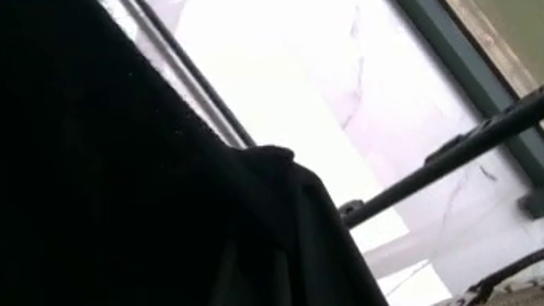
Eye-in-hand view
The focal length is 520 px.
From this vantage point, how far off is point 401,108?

approximately 1.30 m

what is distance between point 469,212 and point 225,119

approximately 0.62 m

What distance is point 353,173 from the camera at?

approximately 1.17 m

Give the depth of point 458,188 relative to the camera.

approximately 1.26 m

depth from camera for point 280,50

approximately 1.23 m

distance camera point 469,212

approximately 1.25 m

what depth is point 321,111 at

approximately 1.20 m

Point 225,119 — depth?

approximately 1.09 m

